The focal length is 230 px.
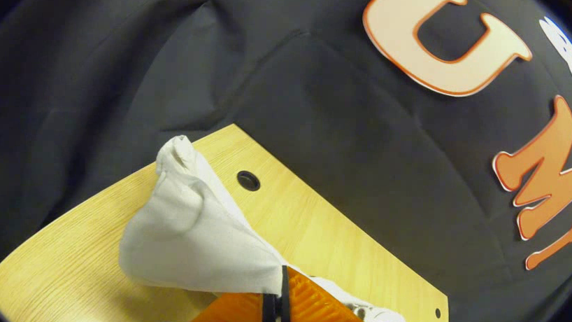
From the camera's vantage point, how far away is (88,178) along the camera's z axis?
0.384 m

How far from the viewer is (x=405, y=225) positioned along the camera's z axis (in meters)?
0.529

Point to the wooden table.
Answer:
(61,267)

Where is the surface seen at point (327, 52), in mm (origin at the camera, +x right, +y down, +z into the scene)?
(92, -267, 429)

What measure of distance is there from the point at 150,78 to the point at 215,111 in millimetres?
189

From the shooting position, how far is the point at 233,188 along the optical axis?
0.446 m

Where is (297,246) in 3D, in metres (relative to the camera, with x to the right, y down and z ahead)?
(0.025, 0.198, 0.425)

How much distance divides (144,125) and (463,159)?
72.9 centimetres

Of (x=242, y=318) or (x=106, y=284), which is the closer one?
(x=242, y=318)

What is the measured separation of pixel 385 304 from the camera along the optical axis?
418mm

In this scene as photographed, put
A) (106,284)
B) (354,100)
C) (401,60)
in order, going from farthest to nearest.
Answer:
(354,100), (401,60), (106,284)

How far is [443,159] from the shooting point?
40.8 cm

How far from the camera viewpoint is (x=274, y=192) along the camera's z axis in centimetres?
51.7

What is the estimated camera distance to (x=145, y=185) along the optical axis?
0.304m

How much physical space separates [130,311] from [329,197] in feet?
1.793

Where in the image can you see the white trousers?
(194,232)

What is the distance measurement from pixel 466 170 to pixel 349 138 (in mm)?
300

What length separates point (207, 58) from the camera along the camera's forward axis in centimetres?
43.0

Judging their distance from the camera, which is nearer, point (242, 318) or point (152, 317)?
point (242, 318)
